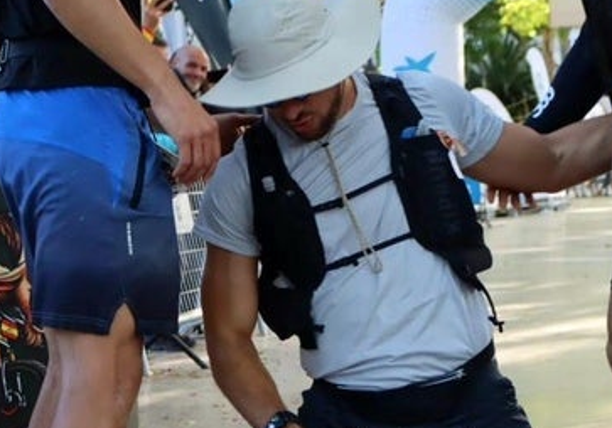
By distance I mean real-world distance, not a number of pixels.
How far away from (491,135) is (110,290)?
99 centimetres

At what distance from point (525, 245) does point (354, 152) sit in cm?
1373

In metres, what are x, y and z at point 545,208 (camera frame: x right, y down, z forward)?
(4.51, -0.11, 26.65)

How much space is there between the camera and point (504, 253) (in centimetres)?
1546

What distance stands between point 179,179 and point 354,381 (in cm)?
64

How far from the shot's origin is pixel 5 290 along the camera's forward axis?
17.0 ft

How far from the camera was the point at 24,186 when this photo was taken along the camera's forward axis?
9.48 ft

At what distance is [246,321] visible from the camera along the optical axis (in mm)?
3147

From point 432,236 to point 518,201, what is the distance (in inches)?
19.1

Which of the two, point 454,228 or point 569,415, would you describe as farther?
point 569,415

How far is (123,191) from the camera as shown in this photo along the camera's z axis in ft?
9.34

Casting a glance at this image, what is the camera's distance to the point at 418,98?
3.23 metres

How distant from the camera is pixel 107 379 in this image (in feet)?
9.17

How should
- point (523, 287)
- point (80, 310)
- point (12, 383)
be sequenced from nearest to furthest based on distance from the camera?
1. point (80, 310)
2. point (12, 383)
3. point (523, 287)

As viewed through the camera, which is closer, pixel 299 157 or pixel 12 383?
pixel 299 157

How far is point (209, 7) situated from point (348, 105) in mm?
5816

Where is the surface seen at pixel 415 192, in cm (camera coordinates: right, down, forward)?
(24, -5, 310)

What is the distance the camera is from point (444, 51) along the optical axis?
16.0 m

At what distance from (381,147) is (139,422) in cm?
316

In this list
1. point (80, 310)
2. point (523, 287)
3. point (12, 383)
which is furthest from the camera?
point (523, 287)

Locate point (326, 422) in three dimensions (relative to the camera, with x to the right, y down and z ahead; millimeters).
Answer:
(45, 463, 3133)

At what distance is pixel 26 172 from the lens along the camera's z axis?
2884 millimetres
